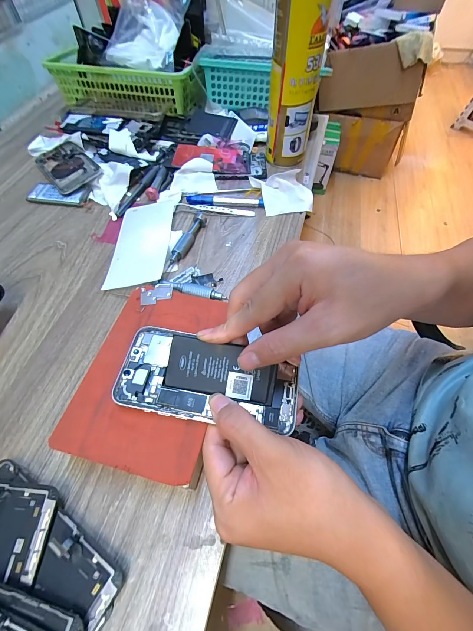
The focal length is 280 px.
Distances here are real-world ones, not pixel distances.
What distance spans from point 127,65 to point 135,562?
2.366 ft

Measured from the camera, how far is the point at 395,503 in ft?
1.07

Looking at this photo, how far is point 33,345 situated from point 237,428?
0.25m

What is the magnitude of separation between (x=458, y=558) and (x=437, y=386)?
170 millimetres

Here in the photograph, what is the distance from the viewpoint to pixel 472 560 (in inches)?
7.89

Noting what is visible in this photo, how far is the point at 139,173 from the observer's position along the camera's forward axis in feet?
1.46

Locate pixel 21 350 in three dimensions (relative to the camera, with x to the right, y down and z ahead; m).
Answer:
(-0.229, 0.038, 0.302)

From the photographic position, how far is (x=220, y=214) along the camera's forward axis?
1.340 feet

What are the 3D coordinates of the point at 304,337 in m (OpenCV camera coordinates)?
(0.045, 0.015, 0.190)

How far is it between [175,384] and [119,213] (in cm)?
29.5

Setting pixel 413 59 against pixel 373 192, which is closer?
pixel 413 59

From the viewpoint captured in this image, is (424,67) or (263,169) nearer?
(263,169)

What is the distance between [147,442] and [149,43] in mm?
660

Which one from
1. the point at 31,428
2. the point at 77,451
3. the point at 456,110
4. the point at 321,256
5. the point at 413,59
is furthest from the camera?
the point at 456,110

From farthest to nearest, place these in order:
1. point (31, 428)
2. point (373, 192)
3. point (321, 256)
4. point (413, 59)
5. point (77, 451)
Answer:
1. point (373, 192)
2. point (413, 59)
3. point (31, 428)
4. point (77, 451)
5. point (321, 256)

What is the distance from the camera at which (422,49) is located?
45.19 inches

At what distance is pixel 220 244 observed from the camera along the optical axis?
14.92 inches

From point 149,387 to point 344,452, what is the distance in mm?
305

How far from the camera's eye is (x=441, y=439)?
0.27 m

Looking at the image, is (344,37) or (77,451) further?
(344,37)

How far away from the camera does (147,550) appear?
0.21 metres

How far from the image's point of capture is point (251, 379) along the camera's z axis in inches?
8.94

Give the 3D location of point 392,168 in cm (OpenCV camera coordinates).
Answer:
(88.5, -83.3, 162.3)
